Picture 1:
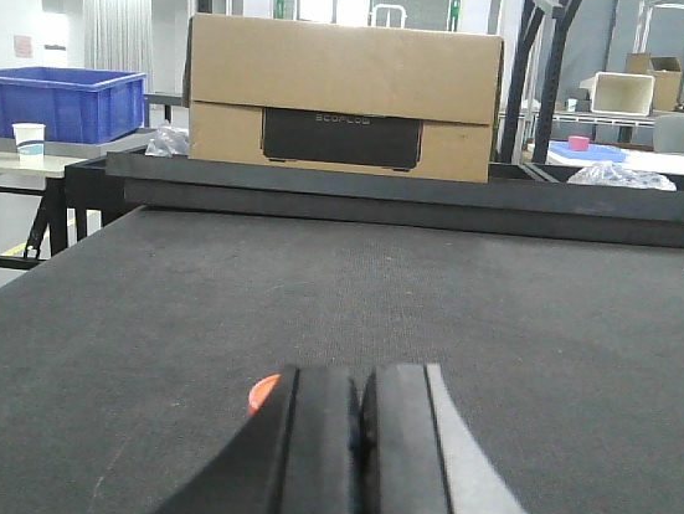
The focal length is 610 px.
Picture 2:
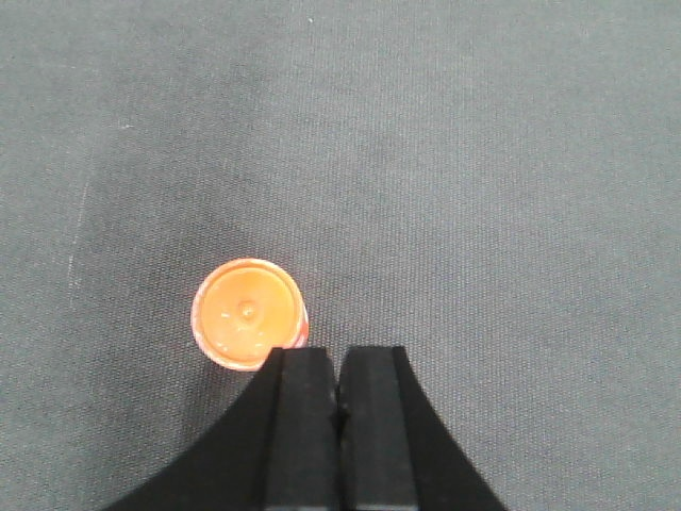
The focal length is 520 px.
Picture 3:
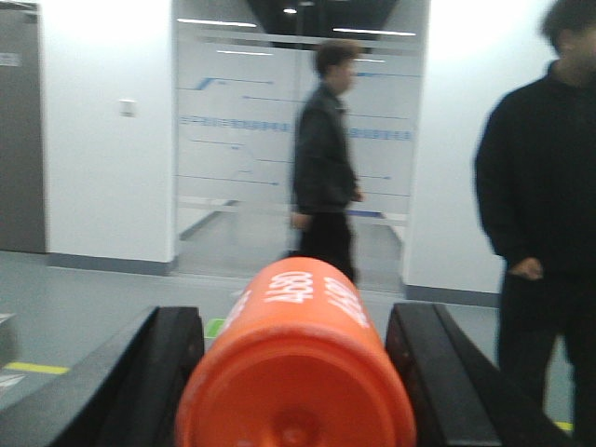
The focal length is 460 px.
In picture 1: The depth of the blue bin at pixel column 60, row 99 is 139.3 centimeters.
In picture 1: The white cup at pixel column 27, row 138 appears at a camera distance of 133.3 centimeters.
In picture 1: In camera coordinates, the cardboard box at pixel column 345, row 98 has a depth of 89.6 centimeters.
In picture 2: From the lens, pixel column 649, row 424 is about 27.3 centimeters away.
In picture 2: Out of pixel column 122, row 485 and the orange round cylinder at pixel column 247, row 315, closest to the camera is the orange round cylinder at pixel column 247, row 315.
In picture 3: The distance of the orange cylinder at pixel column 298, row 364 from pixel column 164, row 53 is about 353.9 centimeters.
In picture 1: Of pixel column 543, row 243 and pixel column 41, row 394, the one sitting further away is pixel column 543, row 243.
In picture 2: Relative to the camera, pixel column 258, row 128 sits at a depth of 32.0 centimeters.
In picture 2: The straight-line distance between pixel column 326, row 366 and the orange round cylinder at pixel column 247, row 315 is 11.4 centimeters.
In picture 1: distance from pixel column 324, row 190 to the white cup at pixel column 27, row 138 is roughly 79.1 centimeters
